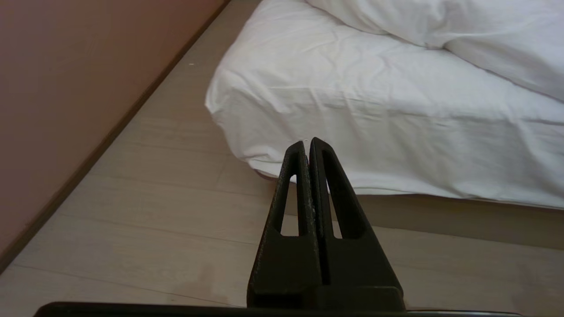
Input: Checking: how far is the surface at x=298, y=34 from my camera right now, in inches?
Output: 28.9 inches
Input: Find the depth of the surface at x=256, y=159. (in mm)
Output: 771 millimeters
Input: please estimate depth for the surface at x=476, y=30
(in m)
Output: 0.577 meters
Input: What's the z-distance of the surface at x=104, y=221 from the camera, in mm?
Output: 1043 millimeters
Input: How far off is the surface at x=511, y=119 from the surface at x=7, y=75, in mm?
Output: 1355 millimeters
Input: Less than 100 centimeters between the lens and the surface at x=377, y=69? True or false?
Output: True
